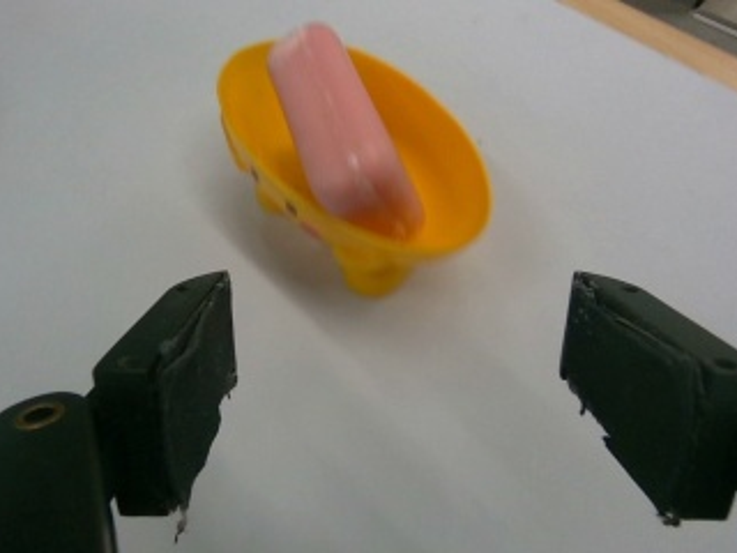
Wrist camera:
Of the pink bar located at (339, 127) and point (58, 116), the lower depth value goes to the pink bar located at (339, 127).
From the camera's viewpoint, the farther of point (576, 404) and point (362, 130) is point (576, 404).
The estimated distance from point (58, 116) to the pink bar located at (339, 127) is 197 mm.
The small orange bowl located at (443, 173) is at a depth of 201 mm.
